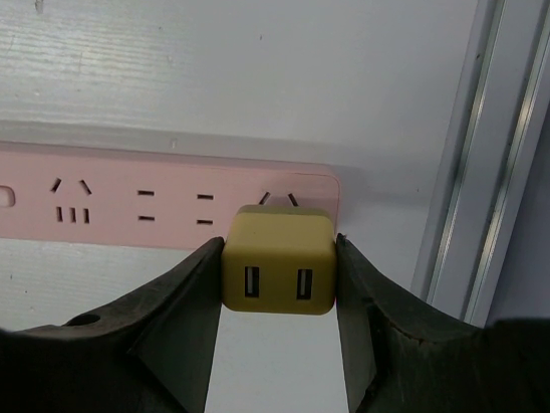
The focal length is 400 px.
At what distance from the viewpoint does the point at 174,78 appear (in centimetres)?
19.9

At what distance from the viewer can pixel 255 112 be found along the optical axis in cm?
20.4

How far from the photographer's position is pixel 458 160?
0.725 ft

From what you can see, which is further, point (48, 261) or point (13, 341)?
point (48, 261)

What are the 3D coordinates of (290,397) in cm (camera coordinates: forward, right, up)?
(26.0, 1.0, -12.5)

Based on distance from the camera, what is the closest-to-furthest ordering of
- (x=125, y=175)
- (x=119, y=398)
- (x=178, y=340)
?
(x=119, y=398)
(x=178, y=340)
(x=125, y=175)

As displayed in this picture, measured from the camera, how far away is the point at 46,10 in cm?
19.0

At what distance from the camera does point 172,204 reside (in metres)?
0.190

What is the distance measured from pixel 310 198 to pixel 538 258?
16.5 cm

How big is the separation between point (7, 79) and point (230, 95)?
0.111 m

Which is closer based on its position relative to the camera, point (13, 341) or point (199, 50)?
point (13, 341)

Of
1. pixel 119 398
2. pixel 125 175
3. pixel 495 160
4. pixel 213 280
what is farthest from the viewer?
pixel 495 160

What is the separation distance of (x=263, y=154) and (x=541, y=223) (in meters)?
0.181

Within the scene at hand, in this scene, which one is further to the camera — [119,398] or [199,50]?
[199,50]

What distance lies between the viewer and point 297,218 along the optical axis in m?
0.158

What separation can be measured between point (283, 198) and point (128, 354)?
0.130 meters

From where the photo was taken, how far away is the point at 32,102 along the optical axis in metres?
0.204

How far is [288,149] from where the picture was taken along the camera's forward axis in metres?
0.210

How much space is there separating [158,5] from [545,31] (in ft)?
0.671

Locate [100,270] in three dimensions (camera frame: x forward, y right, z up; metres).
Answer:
(0.232, -0.100, -0.037)

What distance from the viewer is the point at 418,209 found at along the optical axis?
0.220m

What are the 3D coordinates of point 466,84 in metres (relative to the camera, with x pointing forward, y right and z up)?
(0.203, 0.102, 0.065)

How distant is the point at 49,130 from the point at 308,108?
0.135 m
